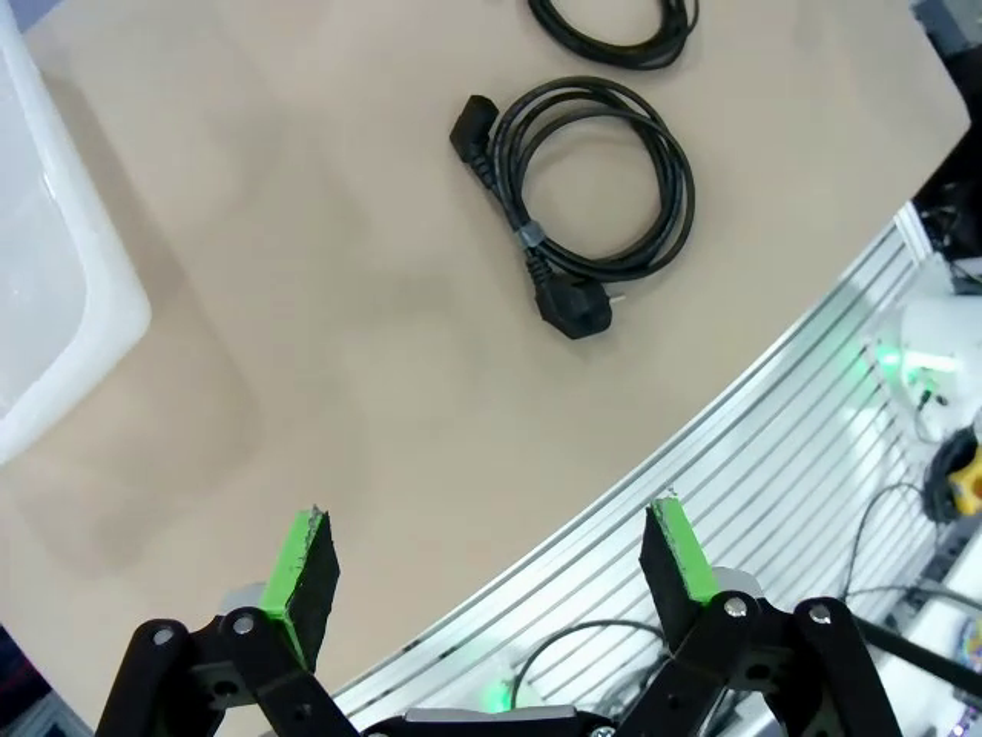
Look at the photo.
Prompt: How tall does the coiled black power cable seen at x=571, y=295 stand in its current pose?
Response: 3.0 cm

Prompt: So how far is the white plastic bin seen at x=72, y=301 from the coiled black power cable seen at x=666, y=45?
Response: 48.7 cm

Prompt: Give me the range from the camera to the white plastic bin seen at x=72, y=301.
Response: 30.7 cm

